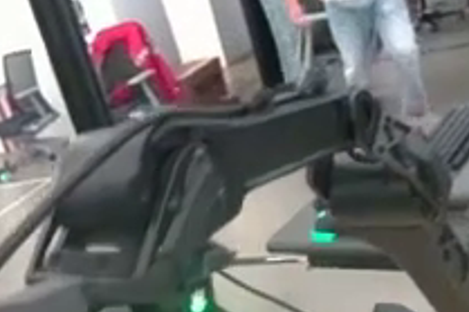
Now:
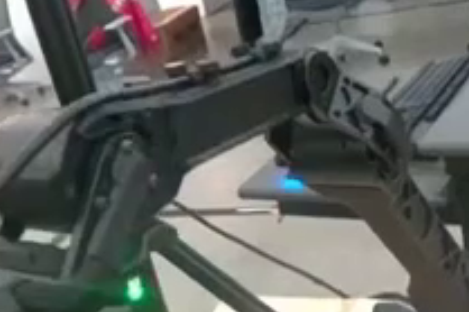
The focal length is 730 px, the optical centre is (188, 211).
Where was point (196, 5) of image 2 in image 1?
[217, 57]
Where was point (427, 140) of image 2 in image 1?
[455, 188]
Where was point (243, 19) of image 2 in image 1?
[264, 68]
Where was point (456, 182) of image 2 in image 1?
out of view
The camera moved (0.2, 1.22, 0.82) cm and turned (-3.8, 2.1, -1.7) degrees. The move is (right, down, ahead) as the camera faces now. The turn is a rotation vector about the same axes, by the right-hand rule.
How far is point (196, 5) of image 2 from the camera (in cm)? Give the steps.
In image 1: (217, 57)
Lens distortion: small
Corrected for the turn = (217, 57) rotated by (3.8, -2.1, 1.7) degrees = (196, 6)
Disparity in y = 6 - 5 = 1 px, too small to triangulate
Depth ≈ 604.7 cm
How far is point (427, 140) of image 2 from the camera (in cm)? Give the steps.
In image 1: (455, 188)
Lens distortion: small
Corrected for the turn = (455, 188) rotated by (3.8, -2.1, 1.7) degrees = (427, 147)
Disparity in y = 147 - 140 = 7 px, too small to triangulate
Depth ≈ 100.4 cm
